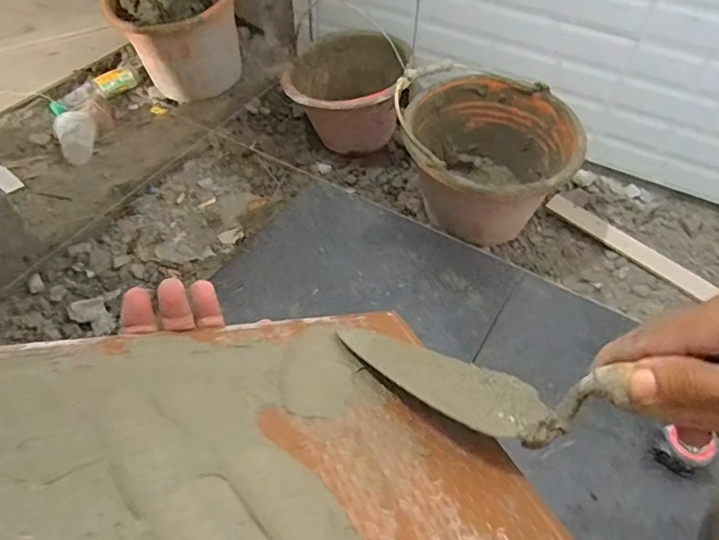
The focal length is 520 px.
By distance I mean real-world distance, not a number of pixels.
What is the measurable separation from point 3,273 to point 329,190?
536mm

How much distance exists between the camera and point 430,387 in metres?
0.348

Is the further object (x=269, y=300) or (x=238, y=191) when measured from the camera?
(x=238, y=191)

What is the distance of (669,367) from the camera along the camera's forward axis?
27.8cm

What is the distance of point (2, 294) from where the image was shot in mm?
823

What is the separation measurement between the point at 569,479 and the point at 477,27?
81.1 centimetres

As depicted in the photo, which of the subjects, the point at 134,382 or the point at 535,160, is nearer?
the point at 134,382

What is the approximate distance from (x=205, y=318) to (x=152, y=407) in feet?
0.287

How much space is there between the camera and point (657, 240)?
38.09 inches

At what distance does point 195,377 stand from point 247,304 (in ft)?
1.465

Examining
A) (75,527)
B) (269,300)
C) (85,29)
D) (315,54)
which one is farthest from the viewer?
(85,29)

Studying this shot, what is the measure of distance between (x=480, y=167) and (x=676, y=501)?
647 millimetres

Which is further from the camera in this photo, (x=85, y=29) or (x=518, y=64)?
(x=85, y=29)

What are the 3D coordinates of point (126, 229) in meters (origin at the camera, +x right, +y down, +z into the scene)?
(-0.421, -0.074, 0.943)

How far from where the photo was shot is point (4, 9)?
4.235 ft

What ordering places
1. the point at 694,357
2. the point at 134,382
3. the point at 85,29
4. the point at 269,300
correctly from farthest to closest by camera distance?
1. the point at 85,29
2. the point at 269,300
3. the point at 134,382
4. the point at 694,357

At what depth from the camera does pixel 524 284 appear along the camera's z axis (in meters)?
0.804

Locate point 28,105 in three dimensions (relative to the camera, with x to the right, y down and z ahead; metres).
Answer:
(-0.664, -0.330, 1.046)

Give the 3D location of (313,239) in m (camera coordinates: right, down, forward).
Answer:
(-0.076, -0.050, 0.860)

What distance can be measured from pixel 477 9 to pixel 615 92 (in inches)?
11.77

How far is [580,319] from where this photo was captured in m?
0.773

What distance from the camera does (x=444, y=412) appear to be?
32.3 cm

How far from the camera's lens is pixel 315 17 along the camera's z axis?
45.89 inches
